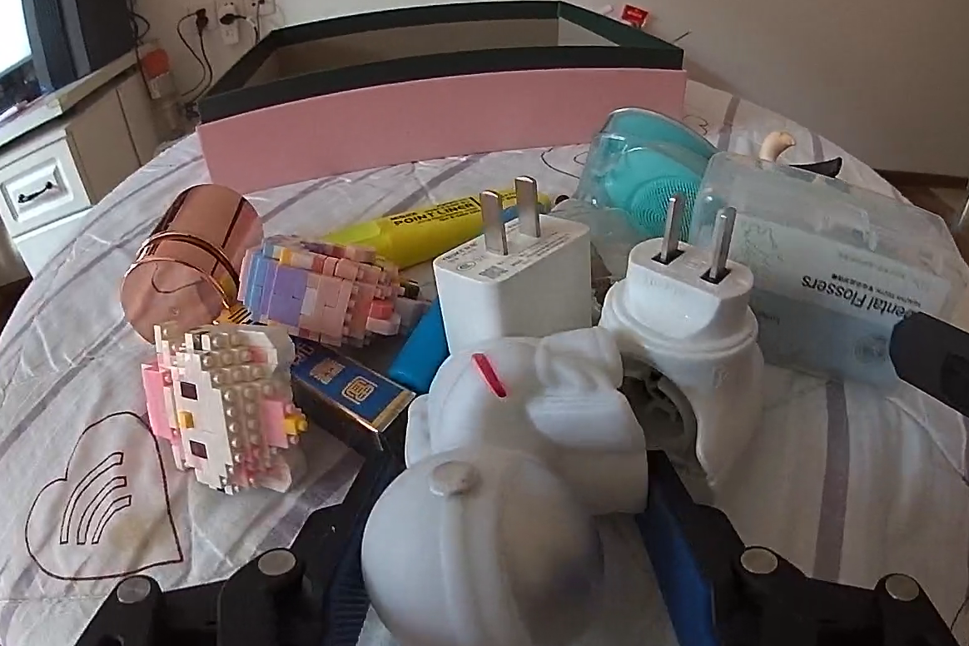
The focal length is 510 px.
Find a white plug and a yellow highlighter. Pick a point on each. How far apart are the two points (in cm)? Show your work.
White plug: pixel (517, 280), depth ≈ 11.3 cm
Yellow highlighter: pixel (410, 238), depth ≈ 19.0 cm
Offset across the image ≈ 4.6 cm
Depth offset = 19.0 - 11.3 = 7.7 cm
Total distance = √(offset across the image² + depth offset²) = √(4.6² + 7.7²) = 9.0 cm
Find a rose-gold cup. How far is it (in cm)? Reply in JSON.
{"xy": [184, 280], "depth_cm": 14.1}
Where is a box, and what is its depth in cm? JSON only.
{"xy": [410, 84], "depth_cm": 24.0}
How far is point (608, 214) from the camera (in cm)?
19.7
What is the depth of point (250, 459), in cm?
11.0
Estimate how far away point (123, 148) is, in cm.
89.0
